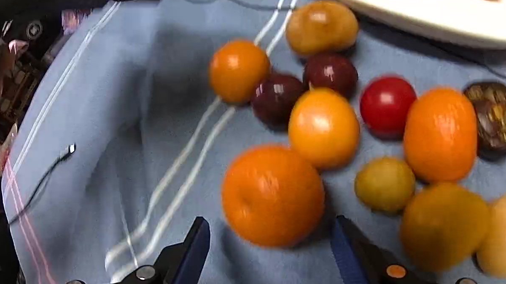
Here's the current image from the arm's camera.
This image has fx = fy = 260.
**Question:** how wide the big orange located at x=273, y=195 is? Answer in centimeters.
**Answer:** Roughly 4.3 cm.

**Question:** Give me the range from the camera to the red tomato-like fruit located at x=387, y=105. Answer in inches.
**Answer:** Around 4.4 in.

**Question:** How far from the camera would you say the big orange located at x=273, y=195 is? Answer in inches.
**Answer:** Around 3.8 in.

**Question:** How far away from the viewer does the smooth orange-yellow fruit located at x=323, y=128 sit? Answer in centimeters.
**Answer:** The depth is 11.2 cm.

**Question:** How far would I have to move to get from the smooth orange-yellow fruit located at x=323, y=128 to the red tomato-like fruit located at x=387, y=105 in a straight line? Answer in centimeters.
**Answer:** Just about 3.4 cm.

